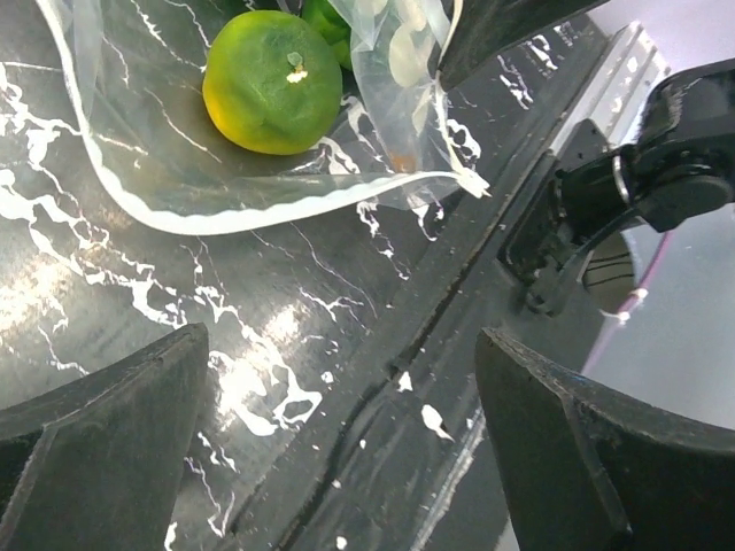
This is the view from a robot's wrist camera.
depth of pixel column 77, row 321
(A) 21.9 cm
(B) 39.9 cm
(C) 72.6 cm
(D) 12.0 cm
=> A
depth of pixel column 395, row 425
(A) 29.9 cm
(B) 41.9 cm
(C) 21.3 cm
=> A
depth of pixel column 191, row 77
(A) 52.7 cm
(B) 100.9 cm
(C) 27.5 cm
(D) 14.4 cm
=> C
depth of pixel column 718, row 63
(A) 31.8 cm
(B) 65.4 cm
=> A
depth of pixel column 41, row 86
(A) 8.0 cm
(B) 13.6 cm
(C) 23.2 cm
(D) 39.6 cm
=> C
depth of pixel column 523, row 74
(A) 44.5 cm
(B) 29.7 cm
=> A
